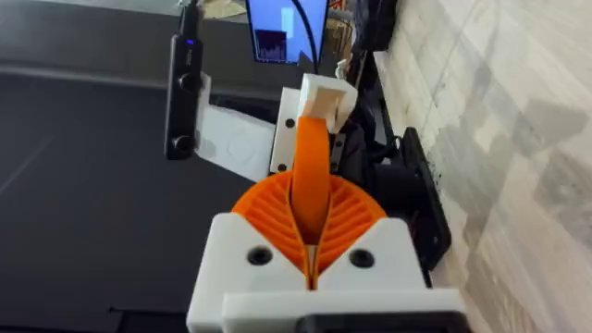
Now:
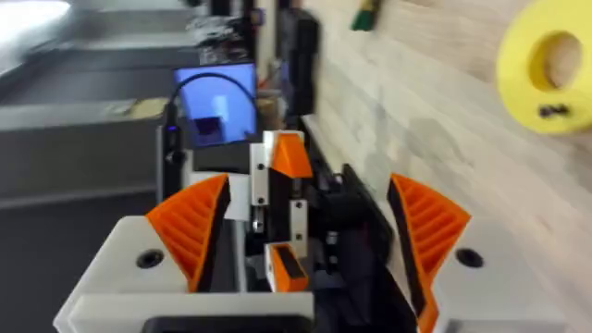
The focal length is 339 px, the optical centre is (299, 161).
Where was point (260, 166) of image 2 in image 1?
[289, 123]
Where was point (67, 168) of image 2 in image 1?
[135, 58]
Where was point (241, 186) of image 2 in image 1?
[260, 141]
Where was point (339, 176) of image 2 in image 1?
[398, 139]
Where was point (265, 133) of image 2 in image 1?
[303, 79]
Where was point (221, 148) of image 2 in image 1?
[281, 67]
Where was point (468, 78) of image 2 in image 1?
out of view
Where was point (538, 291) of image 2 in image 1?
on the gripper
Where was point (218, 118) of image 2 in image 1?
[283, 34]
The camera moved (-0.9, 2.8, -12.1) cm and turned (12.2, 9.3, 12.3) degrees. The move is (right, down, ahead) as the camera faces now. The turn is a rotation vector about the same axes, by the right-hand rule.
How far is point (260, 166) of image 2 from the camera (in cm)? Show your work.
Match in image 1: (289, 123)
Lens distortion: small
Corrected for the turn = (289, 123) rotated by (-12.2, -9.3, -12.3) degrees = (233, 204)
Parallax in y = 204 - 166 = 38 px
Pixels from centre = 204 - 161 = 43 px
Depth = (focal length · move down - pixels from centre · move ahead) / parallax = (339 · 2.8 - 43 · (-12.1)) / 38 = (949.2 - (-520.3)) / 38 = 1469.5 / 38 = 38.7 cm
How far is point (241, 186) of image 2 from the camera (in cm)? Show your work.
Match in image 1: (260, 141)
Lens distortion: small
Corrected for the turn = (260, 141) rotated by (-12.2, -9.3, -12.3) degrees = (206, 229)
Parallax in y = 229 - 186 = 43 px
Pixels from centre = 229 - 161 = 68 px
Depth = (focal length · move down - pixels from centre · move ahead) / parallax = (339 · 2.8 - 68 · (-12.1)) / 43 = (949.2 - (-822.8)) / 43 = 1772 / 43 = 41.2 cm
